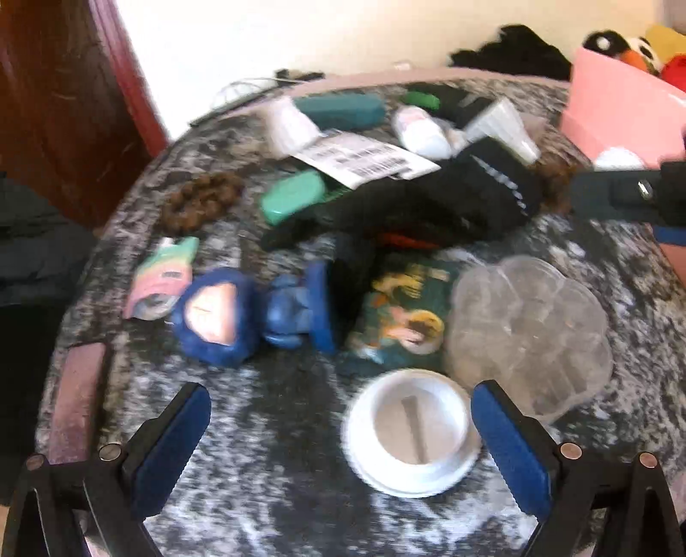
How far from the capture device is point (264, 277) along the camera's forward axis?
20.5 cm

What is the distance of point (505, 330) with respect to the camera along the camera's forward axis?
14.4 centimetres

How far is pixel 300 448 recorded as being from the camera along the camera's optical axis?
0.412 feet

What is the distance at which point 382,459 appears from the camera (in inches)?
4.28

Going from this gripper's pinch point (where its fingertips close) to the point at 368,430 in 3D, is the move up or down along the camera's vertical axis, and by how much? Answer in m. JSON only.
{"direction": "down", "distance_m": 0.036}

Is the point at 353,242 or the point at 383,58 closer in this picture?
the point at 353,242

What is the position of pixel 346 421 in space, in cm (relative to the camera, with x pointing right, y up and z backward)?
(0.5, -7.3, -13.2)

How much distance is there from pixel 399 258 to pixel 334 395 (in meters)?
0.098

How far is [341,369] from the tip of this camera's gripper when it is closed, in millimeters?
25

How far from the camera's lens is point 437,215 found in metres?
0.165

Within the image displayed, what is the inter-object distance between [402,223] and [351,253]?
3.7 centimetres

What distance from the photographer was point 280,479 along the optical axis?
11.5cm

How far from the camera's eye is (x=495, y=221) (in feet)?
0.581

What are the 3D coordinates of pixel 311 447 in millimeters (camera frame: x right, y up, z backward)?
(-13, -86, -126)

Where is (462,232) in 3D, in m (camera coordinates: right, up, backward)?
(0.090, 0.037, -0.178)

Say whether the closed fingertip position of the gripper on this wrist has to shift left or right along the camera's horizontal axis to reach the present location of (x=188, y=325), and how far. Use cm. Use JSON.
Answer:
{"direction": "left", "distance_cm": 8.5}

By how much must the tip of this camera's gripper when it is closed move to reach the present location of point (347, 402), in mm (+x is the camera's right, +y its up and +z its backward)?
(6, -30, -9)

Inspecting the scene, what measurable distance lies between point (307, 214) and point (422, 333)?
11.9 cm

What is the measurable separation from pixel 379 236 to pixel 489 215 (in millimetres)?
97

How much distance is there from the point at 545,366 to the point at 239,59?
2.853 ft

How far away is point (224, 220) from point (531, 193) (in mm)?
288

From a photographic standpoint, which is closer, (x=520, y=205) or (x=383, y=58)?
(x=520, y=205)

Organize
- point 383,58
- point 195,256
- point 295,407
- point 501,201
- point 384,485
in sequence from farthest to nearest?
1. point 383,58
2. point 195,256
3. point 501,201
4. point 295,407
5. point 384,485

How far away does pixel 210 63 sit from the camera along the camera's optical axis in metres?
0.521

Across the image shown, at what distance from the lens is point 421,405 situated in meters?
0.124

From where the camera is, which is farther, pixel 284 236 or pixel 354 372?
pixel 284 236

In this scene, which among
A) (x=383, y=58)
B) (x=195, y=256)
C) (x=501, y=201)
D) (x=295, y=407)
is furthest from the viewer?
(x=383, y=58)
